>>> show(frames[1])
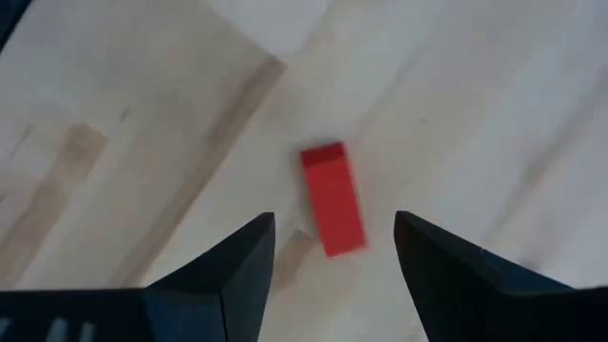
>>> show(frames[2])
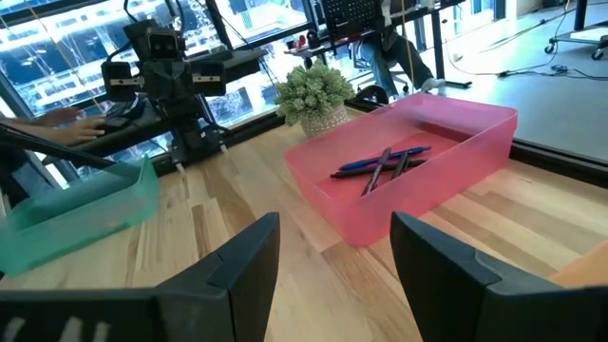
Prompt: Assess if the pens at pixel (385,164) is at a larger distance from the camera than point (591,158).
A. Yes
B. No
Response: A

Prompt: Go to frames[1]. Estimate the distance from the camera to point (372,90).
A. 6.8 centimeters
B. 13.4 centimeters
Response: B

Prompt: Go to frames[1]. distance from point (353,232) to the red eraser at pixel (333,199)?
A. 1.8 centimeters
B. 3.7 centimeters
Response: A

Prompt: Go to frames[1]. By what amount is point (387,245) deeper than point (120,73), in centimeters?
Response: 2.3 centimeters

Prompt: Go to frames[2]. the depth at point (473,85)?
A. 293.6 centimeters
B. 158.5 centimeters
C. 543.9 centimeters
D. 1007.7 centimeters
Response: A

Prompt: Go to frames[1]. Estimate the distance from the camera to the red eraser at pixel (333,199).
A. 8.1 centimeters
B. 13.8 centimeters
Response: B

